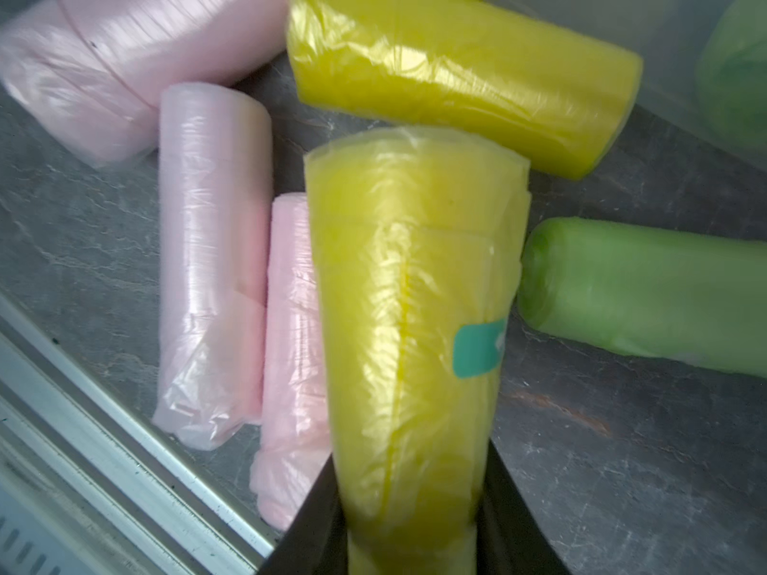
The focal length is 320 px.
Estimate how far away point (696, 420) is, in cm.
16.6
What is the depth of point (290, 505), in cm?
13.0
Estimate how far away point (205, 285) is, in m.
0.132
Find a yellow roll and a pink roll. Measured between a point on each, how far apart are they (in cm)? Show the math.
Yellow roll: pixel (463, 64), depth ≈ 11.8 cm
Pink roll: pixel (214, 146), depth ≈ 13.0 cm
Gap in the image plane ≈ 10.1 cm
Depth gap = 13.0 − 11.8 = 1.2 cm
Total distance = √(gap in the image plane² + depth gap²) = √(10.1² + 1.2²) = 10.2 cm
